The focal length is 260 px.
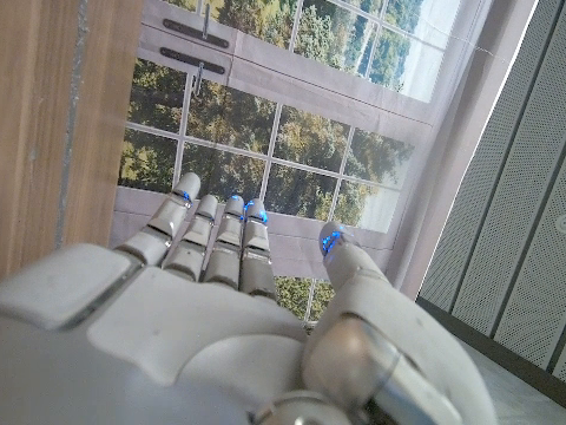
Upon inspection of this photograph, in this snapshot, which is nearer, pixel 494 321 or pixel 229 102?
pixel 229 102

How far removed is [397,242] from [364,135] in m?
0.317

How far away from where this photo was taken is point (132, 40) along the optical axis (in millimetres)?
448

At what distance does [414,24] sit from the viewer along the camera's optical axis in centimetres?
67.0

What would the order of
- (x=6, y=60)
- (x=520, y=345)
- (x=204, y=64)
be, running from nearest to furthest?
(x=6, y=60) → (x=204, y=64) → (x=520, y=345)

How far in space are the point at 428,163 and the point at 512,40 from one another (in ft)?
1.070

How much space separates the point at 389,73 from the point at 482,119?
303 mm

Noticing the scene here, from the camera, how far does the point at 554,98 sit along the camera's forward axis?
4.011 ft

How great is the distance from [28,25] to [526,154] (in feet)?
5.454

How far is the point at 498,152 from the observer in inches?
54.06

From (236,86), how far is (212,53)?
72 millimetres

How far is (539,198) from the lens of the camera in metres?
1.194

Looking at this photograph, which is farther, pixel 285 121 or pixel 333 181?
pixel 333 181

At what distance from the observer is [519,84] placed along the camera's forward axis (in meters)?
1.349

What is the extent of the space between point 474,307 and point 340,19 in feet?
4.392

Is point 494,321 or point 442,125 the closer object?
point 442,125

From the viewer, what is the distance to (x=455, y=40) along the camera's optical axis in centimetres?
71.4

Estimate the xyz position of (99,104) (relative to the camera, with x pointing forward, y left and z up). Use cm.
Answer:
(33.7, 24.5, 13.3)

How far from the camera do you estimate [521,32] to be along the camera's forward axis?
0.730 m

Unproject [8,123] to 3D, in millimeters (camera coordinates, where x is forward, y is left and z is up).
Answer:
(170, 191, 57)

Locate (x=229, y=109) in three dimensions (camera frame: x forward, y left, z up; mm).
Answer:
(566, 117, 204)

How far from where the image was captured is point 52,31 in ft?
0.668

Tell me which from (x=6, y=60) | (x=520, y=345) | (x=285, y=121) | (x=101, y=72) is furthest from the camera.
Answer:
(x=520, y=345)
